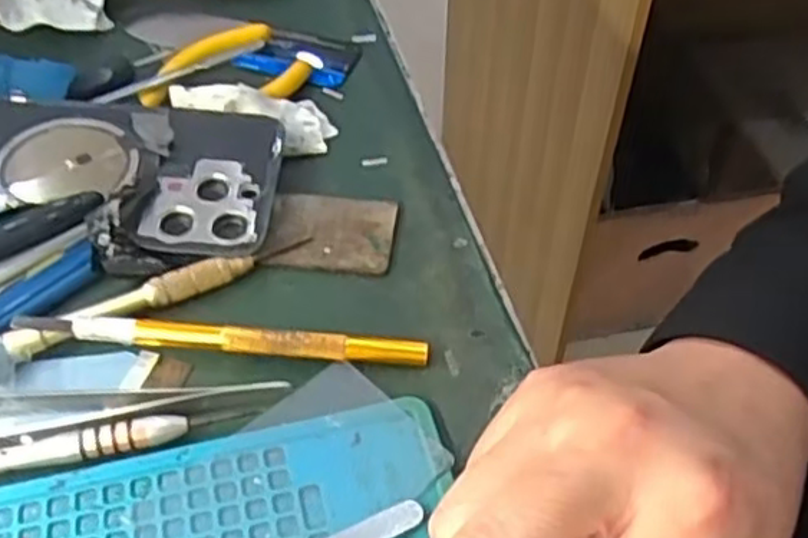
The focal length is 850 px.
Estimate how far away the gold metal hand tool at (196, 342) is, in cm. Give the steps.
Edge pixels: (16, 324), (429, 355)
Physical span parallel to the image plane ≈ 13.8 cm
Span in the image = √((429 − 16)² + (355 − 324)²) = 414 px
Distance = focal length × physical span ÷ span in the image = 850 × 13.8 ÷ 414 = 28.3 cm
